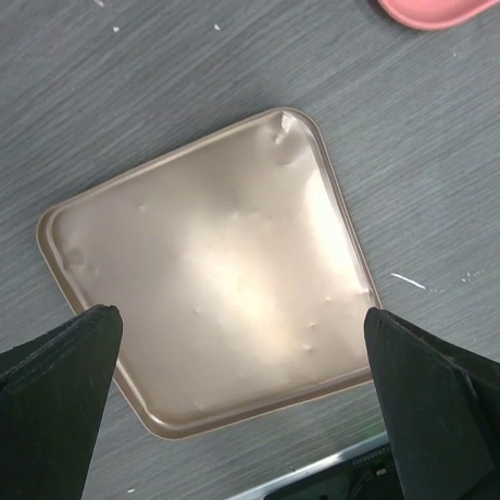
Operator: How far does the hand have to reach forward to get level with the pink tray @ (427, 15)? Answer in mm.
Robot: Estimated 153 mm.
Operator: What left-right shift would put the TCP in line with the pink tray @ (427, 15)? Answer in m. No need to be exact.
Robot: Something like 0.09 m to the right.
